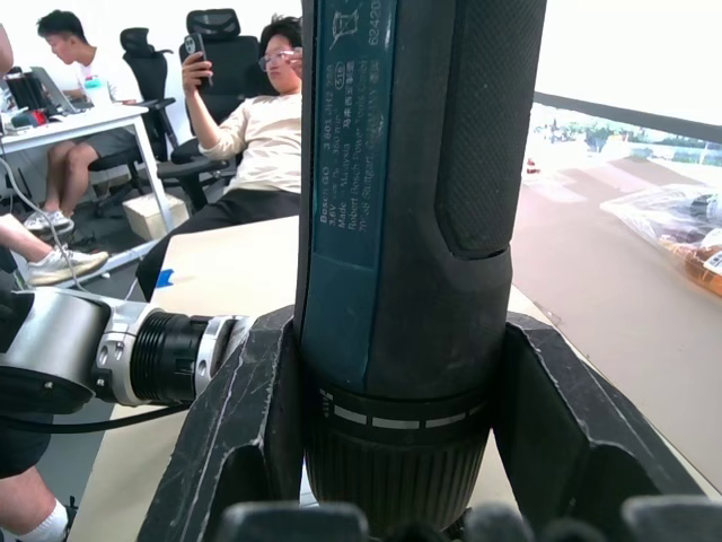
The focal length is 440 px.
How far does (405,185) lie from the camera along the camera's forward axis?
61 millimetres

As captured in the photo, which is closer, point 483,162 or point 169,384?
point 483,162

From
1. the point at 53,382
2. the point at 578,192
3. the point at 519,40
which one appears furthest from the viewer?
the point at 578,192

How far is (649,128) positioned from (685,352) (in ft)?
2.252

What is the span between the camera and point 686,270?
1.483 feet

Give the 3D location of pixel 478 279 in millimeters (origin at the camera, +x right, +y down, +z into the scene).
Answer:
(18, 2, 67)

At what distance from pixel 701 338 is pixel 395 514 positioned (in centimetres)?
41.4

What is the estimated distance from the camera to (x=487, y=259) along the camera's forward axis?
0.067 m

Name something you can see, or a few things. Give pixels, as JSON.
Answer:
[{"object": "seated person", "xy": [271, 124]}]

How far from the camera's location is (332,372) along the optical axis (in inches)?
2.83

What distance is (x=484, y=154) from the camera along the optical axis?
0.062 m

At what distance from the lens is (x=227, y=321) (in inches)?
11.14

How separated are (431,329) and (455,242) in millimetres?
13

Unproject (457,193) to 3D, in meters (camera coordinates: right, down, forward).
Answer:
(0.013, -0.010, 0.062)

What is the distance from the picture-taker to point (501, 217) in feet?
0.216

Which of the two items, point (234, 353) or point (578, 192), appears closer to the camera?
point (234, 353)

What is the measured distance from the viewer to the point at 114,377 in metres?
0.272

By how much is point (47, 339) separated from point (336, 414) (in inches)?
10.34
